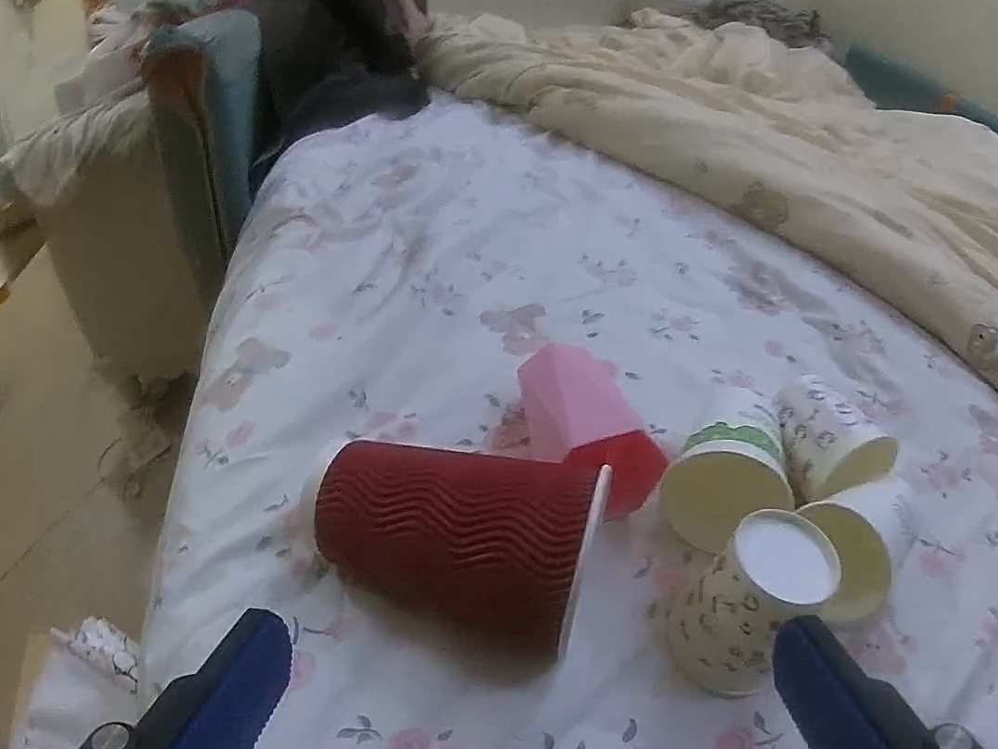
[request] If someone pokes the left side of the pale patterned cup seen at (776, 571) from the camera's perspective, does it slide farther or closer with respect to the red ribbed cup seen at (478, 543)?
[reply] farther
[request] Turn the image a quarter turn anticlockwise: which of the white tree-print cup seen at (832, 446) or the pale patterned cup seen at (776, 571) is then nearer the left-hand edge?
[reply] the white tree-print cup
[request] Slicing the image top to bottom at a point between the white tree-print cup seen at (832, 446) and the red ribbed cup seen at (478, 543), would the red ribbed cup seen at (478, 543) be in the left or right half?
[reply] left
